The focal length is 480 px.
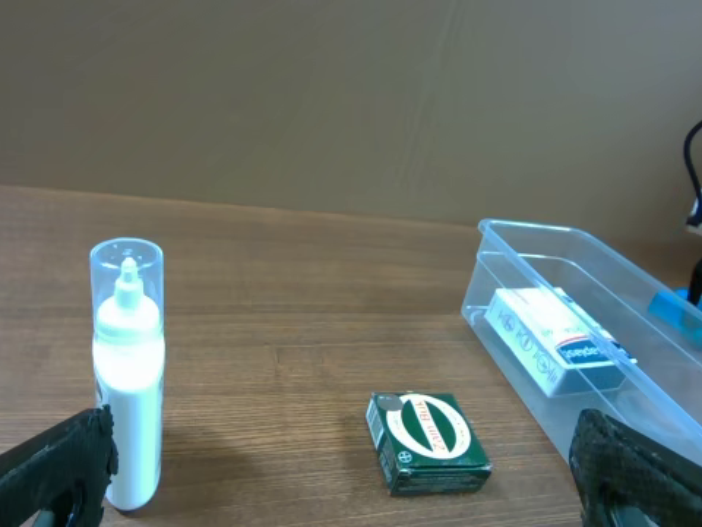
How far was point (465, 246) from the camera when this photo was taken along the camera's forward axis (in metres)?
0.64

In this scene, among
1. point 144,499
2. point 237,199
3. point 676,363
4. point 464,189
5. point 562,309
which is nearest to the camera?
point 144,499

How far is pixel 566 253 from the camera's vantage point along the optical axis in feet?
1.62

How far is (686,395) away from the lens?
380mm

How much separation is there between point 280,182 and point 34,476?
1.821 ft

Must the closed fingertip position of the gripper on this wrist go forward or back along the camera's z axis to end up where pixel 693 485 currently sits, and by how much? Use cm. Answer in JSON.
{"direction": "back", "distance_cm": 3.1}

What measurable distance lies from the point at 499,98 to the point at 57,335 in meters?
0.55

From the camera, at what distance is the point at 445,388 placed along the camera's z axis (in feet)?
1.26

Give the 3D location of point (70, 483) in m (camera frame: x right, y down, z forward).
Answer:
(-0.048, 0.038, 0.080)

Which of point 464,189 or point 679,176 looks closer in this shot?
point 464,189

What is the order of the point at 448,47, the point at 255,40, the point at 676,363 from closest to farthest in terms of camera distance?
the point at 676,363
the point at 255,40
the point at 448,47

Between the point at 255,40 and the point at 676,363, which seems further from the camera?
the point at 255,40

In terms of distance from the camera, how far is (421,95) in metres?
0.59

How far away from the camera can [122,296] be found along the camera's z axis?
19.0 centimetres

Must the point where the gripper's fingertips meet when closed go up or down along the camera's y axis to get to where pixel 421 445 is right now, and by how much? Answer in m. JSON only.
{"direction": "down", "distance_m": 0.078}

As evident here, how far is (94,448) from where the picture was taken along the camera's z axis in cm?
8.7

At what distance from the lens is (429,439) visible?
0.30 meters

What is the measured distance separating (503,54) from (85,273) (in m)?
0.53

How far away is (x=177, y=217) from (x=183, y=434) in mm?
317

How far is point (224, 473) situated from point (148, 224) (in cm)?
32.8

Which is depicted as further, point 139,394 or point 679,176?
point 679,176

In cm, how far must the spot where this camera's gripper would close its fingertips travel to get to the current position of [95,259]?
14.7

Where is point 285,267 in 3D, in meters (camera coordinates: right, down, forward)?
(-0.068, 0.004, 0.499)

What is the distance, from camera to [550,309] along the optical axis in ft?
1.21

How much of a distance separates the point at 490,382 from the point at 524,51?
416 millimetres

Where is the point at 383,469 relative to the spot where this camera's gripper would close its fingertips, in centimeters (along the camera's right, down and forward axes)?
(2.3, 9.6, 20.3)

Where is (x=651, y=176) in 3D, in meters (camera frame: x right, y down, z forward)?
(0.467, -0.135, 0.736)
